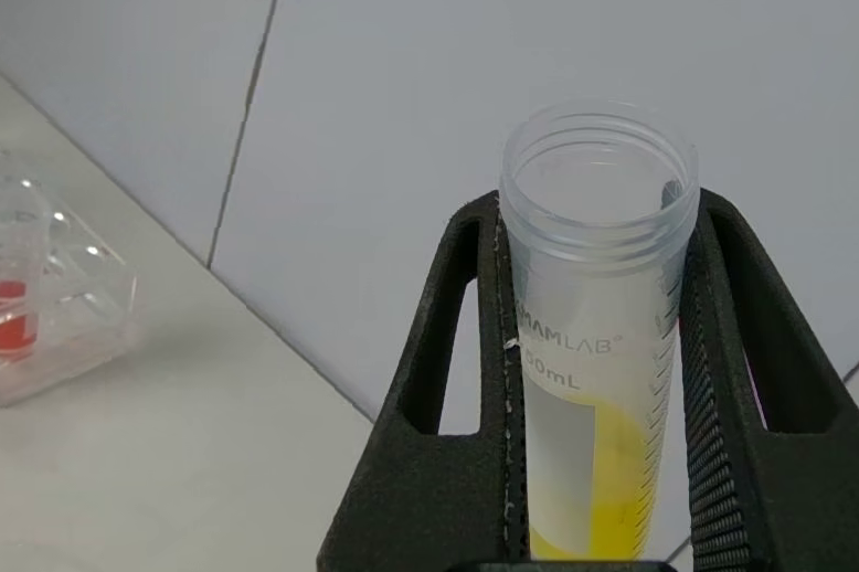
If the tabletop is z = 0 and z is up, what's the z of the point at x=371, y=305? It's 0.081m up.
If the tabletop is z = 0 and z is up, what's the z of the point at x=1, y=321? Its height is 0.062m.
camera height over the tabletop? It's 0.407m up.
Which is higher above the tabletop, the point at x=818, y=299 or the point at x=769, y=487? The point at x=769, y=487 is higher.
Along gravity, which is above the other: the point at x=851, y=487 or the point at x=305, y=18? The point at x=851, y=487 is higher.
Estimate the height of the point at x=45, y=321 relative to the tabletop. It's 0.048m up.
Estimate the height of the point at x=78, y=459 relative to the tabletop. Its height is 0.000m.
